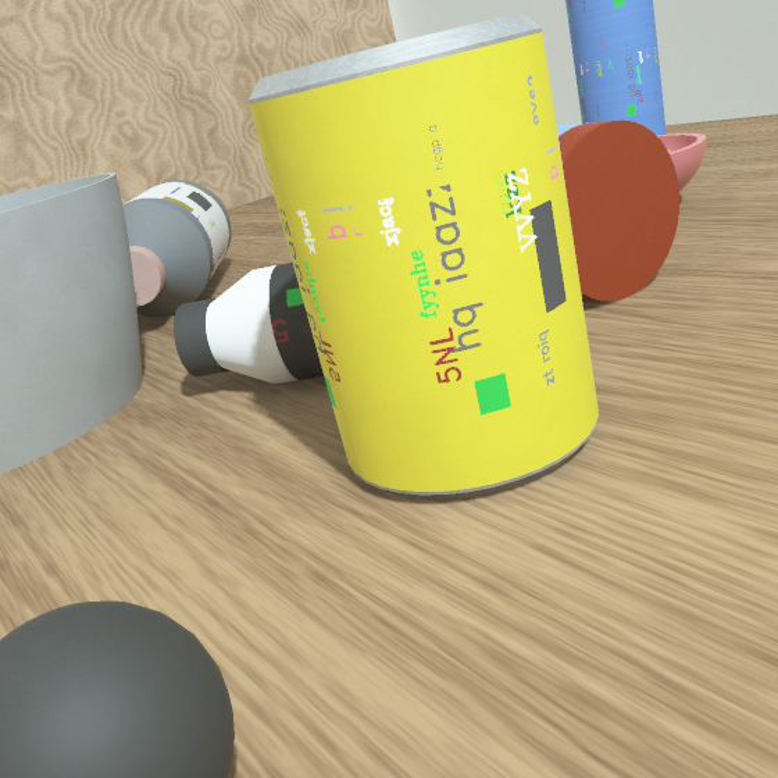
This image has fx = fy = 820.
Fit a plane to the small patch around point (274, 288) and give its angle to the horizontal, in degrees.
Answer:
38
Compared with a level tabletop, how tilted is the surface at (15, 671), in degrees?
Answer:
21
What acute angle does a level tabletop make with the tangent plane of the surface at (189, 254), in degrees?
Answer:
89
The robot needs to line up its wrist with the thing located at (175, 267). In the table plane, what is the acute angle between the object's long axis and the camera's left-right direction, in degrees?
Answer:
86
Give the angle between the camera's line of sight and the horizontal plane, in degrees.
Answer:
21
